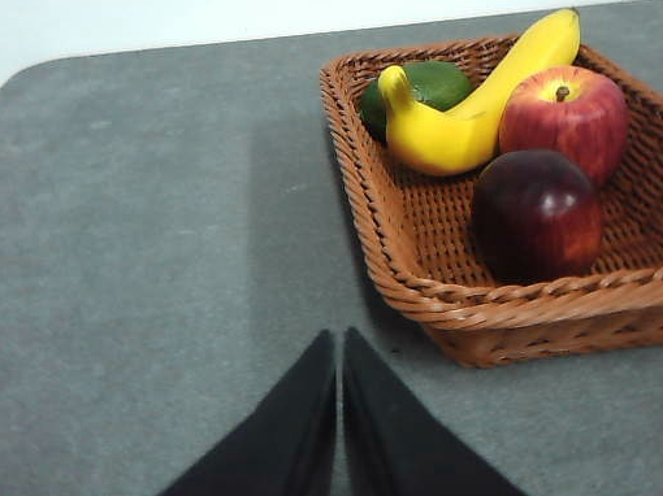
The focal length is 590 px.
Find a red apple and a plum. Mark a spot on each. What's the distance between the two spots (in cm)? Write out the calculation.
Red apple: pixel (564, 117), depth ~ 31.6 cm
Plum: pixel (537, 216), depth ~ 26.5 cm
Gap in the image plane ~ 6.1 cm
Depth gap = 31.6 - 26.5 = 5.1 cm
Distance = sqrt(gap in the image plane**2 + depth gap**2) = sqrt(6.1**2 + 5.1**2) = 8.0 cm
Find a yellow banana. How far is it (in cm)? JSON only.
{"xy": [473, 107], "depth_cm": 37.6}
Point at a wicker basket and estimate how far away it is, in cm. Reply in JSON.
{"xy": [525, 301], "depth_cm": 21.6}
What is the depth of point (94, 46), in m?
0.676
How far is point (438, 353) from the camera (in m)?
0.273
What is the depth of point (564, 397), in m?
0.249
